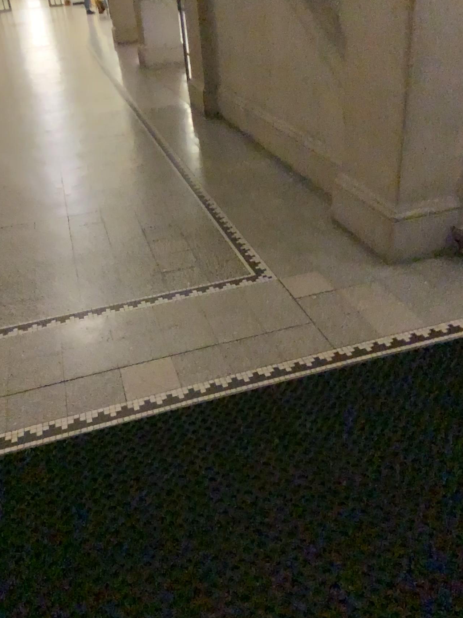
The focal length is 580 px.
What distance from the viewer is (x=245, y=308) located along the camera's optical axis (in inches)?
97.1

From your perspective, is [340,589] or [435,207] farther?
[435,207]

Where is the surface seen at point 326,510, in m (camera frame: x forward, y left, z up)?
(1.56, -0.26, -0.54)

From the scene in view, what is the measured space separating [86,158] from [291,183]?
5.74ft

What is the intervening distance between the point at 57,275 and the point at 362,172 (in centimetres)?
160

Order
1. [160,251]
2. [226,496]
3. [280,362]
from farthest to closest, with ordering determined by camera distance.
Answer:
[160,251], [280,362], [226,496]

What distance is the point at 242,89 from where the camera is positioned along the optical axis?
4662mm

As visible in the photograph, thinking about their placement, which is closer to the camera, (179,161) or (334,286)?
(334,286)

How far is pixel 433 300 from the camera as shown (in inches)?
93.9

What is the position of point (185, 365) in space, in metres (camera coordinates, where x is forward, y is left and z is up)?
(2.16, 0.17, -0.21)

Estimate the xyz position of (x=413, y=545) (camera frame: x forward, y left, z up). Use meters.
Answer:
(1.46, -0.46, -0.59)

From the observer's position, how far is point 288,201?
136 inches

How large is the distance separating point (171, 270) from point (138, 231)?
0.53 metres

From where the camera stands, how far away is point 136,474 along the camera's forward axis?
1724mm

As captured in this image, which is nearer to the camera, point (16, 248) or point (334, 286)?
point (334, 286)

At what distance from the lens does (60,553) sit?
151cm

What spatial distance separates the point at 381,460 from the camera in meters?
1.70

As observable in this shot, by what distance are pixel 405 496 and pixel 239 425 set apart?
0.55 meters

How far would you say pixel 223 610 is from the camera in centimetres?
135

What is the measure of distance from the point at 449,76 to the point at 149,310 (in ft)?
5.23

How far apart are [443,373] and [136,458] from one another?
1075 mm

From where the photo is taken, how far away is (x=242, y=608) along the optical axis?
53.4 inches

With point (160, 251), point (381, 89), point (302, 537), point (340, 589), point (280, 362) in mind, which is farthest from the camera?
point (160, 251)
